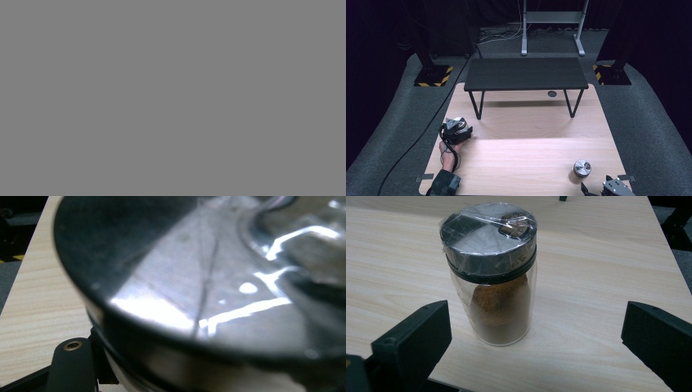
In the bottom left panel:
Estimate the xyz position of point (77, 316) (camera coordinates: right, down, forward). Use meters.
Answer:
(-0.060, 0.014, 0.119)

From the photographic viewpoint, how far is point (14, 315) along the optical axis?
0.446 feet

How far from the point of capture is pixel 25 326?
5.15 inches

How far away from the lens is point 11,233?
113.7cm

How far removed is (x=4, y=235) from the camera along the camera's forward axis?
1120 millimetres

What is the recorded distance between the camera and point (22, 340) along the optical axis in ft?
0.409

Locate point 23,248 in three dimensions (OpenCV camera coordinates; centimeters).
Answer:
(-85.5, -26.1, 108.9)

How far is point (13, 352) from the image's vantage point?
4.71 inches

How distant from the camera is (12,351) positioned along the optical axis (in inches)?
4.73

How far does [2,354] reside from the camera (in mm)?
119

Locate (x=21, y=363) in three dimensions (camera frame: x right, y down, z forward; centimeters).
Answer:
(-9.2, 4.2, 11.6)

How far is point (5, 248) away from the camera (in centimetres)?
108.1
